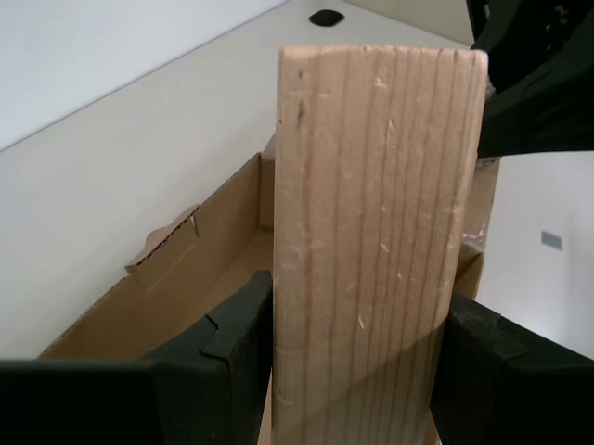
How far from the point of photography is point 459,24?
73.4cm

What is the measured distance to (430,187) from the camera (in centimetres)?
6.8

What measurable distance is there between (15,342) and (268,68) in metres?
0.505

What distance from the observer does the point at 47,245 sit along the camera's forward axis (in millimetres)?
350

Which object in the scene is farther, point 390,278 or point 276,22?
point 276,22

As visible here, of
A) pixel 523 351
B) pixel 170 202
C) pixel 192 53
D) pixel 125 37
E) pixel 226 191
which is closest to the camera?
pixel 523 351

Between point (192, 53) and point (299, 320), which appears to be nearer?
point (299, 320)

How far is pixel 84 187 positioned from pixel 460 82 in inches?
17.02

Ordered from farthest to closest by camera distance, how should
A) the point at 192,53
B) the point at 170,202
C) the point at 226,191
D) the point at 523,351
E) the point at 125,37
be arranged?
the point at 192,53 > the point at 125,37 > the point at 170,202 > the point at 226,191 > the point at 523,351

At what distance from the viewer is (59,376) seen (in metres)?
0.033

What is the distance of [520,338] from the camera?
65 millimetres

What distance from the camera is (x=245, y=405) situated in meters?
0.069

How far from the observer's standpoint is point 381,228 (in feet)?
0.228

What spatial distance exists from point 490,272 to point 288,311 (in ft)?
1.247

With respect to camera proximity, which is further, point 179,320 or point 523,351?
point 179,320

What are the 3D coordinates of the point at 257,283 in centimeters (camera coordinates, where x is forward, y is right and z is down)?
(9.3, -1.2, 1.5)

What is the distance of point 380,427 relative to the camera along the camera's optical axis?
0.083 m

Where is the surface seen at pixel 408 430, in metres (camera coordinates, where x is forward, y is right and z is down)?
(0.084, 0.024, 0.048)

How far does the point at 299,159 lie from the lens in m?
0.066

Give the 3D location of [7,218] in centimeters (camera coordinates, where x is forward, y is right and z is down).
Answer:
(36.4, -29.9, -0.6)

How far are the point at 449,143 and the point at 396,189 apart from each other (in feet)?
0.041

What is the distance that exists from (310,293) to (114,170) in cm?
42.0

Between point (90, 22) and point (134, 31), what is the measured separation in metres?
0.067
